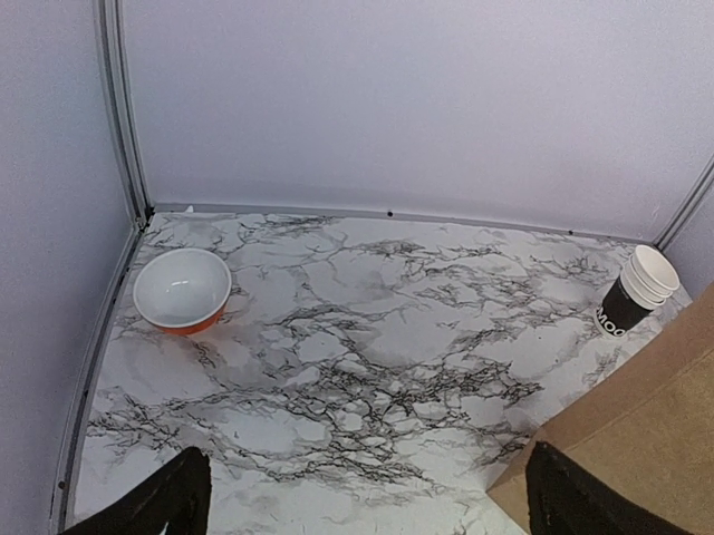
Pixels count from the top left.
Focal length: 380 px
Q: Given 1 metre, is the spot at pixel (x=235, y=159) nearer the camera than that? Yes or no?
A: yes
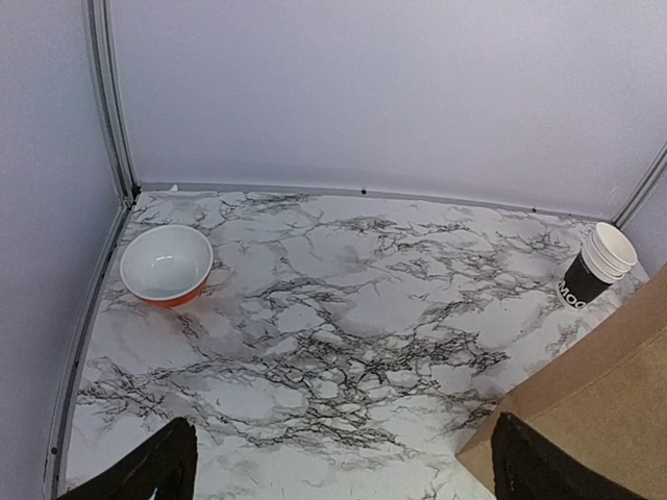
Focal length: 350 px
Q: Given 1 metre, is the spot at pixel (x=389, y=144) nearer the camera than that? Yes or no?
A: yes
